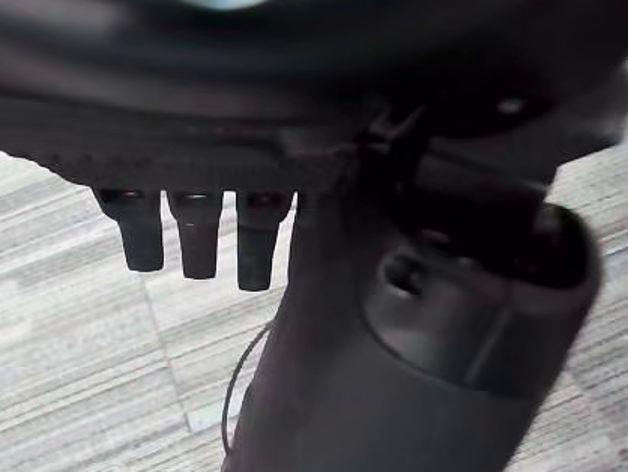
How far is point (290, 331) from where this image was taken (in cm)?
7.8

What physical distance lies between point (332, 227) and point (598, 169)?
2.611 feet

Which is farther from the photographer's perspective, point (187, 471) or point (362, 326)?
point (187, 471)

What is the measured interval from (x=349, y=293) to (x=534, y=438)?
656mm

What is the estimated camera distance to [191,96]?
5.2 cm

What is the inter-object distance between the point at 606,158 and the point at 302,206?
80.3 centimetres

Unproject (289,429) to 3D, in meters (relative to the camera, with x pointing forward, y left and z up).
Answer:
(0.077, 0.004, -0.034)

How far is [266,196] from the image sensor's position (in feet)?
0.312

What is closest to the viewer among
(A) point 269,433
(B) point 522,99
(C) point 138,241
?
(B) point 522,99

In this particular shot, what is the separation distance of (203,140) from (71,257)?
0.678 metres

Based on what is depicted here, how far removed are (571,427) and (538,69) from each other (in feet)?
2.253

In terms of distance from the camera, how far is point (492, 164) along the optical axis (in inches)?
2.40

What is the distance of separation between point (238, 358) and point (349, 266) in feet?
1.883

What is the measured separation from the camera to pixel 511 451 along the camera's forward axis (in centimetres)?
6.7

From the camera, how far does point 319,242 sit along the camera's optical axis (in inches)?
2.93

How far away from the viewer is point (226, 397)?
580 millimetres

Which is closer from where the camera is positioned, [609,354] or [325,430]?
[325,430]

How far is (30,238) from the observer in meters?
0.653

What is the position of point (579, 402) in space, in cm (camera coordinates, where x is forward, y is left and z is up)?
(62.1, -34.3, -21.9)

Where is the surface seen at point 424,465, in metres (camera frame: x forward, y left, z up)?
(0.064, -0.016, -0.033)

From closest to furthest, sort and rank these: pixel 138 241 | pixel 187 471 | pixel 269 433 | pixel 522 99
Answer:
pixel 522 99 < pixel 269 433 < pixel 138 241 < pixel 187 471

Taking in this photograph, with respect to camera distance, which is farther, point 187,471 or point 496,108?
point 187,471

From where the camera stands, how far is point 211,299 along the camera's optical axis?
630mm
